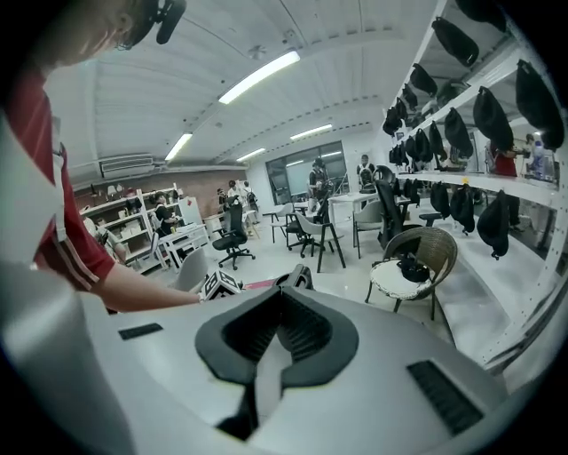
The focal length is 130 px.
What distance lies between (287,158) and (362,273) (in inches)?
172.73

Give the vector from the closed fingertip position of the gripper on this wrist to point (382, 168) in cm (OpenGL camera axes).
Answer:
(86.8, 52.0, -86.5)

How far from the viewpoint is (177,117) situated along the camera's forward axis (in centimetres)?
169.1

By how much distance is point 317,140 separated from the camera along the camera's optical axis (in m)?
4.197

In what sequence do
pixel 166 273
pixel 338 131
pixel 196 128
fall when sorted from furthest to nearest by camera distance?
1. pixel 338 131
2. pixel 166 273
3. pixel 196 128

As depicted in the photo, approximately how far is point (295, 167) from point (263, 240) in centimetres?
291.9

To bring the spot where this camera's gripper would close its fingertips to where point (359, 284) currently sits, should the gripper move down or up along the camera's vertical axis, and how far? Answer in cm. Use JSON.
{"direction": "down", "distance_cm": 62.0}

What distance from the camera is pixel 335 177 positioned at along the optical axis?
176.22 inches

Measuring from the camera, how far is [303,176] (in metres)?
4.562

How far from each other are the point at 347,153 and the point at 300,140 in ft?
5.577

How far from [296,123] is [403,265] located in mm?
3718

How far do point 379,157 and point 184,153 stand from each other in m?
6.076

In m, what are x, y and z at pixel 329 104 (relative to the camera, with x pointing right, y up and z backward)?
(1.075, 2.745, -2.441)

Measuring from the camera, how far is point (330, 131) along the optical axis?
13.046 feet

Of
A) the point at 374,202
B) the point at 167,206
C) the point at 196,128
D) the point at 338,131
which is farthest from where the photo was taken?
the point at 338,131

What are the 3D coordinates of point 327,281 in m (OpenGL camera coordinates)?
(0.502, -0.692, -1.436)

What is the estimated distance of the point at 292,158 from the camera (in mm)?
4538

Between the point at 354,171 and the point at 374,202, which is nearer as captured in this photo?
the point at 374,202

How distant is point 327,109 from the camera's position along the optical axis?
2.607 meters

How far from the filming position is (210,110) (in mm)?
1794

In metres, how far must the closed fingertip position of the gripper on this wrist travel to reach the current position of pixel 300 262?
1.930

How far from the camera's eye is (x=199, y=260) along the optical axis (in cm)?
98.6

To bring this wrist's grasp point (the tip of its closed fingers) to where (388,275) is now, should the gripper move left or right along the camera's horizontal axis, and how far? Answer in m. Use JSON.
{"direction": "right", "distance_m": 0.716}

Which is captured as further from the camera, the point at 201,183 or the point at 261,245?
the point at 201,183

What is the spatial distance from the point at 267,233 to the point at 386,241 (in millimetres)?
2914

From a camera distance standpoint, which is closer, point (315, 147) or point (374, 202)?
point (374, 202)

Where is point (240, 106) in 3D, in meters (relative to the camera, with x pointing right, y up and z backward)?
(-0.834, 2.251, -2.058)
